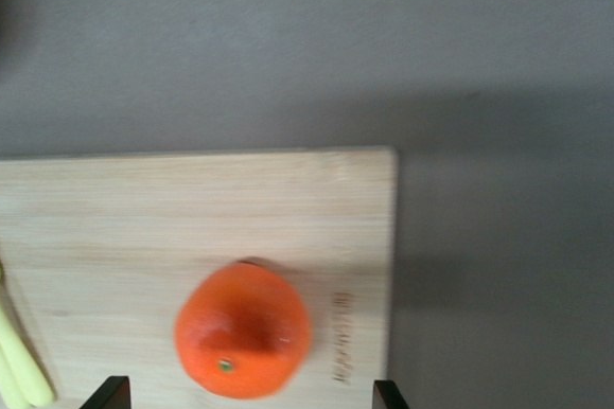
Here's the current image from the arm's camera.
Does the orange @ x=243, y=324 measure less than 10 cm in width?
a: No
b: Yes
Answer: b: Yes
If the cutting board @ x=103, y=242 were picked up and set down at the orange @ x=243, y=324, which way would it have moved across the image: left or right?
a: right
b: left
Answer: a: right
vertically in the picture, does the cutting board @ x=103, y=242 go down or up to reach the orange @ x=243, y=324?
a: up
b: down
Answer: b: down
